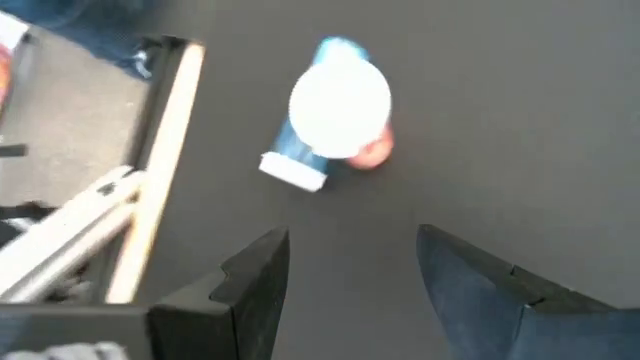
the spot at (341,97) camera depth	3.4 inches.
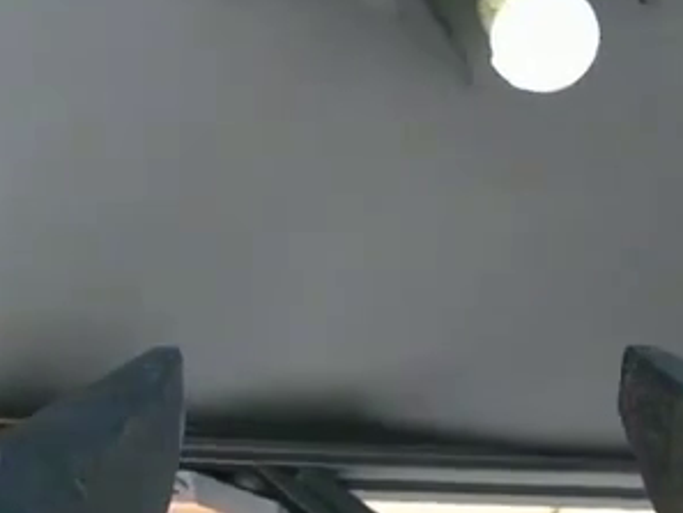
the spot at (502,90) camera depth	10.0 inches.
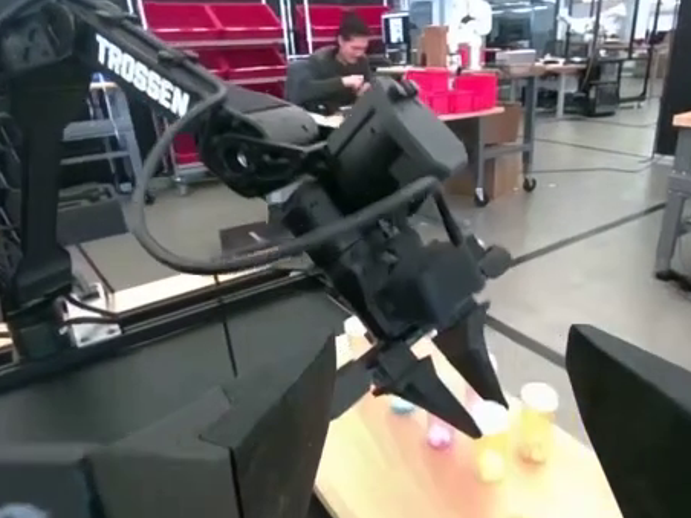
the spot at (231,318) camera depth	28.5 inches.
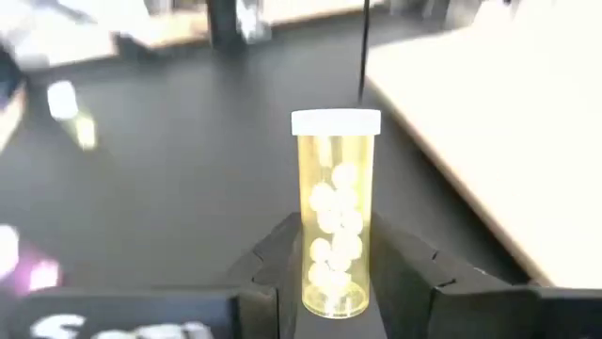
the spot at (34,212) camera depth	12.6 inches.
